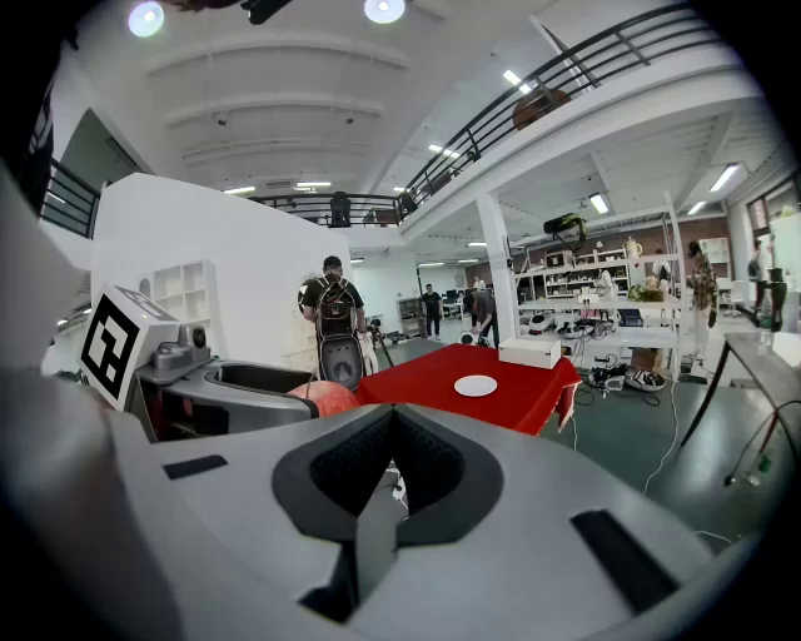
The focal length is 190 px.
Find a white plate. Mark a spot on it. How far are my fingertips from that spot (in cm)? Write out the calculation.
Where the fingertips would meet: at (386, 404), depth ≈ 10.7 cm
White plate: at (476, 386), depth ≈ 65.4 cm
Ahead = object depth - fingertip depth = 65.4 - 10.7 = 54.7 cm
Right of the fingertips ≈ 29.7 cm
Down from the fingertips ≈ 21.2 cm
Distance = √(ahead² + right² + down²) = √(54.7² + 29.7² + 21.2²) = 65.8 cm
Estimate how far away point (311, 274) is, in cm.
211.6
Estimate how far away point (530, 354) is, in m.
0.683
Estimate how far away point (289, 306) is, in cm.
191.2
